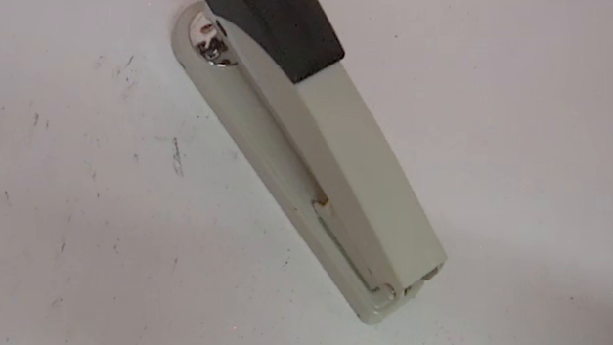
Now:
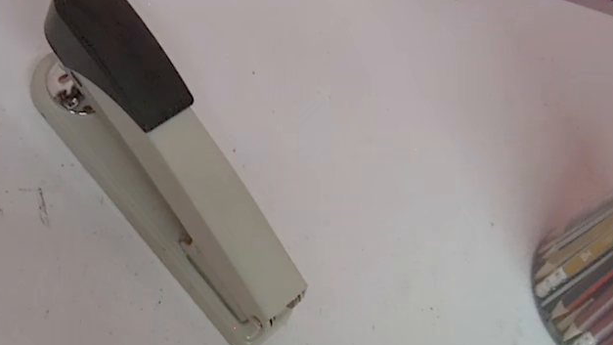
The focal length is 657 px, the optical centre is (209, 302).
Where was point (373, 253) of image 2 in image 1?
[512, 234]
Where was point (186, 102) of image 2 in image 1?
[336, 55]
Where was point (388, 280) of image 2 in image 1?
[526, 264]
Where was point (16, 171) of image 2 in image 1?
[153, 119]
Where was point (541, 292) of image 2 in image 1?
out of view
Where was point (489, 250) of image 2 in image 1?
out of view
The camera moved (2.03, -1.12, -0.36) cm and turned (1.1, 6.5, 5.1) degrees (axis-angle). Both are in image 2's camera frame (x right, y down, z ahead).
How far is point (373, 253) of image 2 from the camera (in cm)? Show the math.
In image 1: (512, 234)
Lens distortion: small
Corrected for the turn = (512, 234) rotated by (-1.1, -6.5, -5.1) degrees = (419, 227)
Parallax in x = 419 - 373 = 46 px
Pixels from centre = 419 - 209 = 210 px
Depth = (focal length * move right - pixels from centre * move ahead) / parallax = (657 * 2.03 - 210 * (-0.36)) / 46 = (1333.71 - (-75.6)) / 46 = 1409.31 / 46 = 30.6 cm
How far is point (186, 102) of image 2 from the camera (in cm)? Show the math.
In image 1: (336, 55)
Lens distortion: small, but non-square pixels can throw off triangulation
Depth ~ 24.6 cm
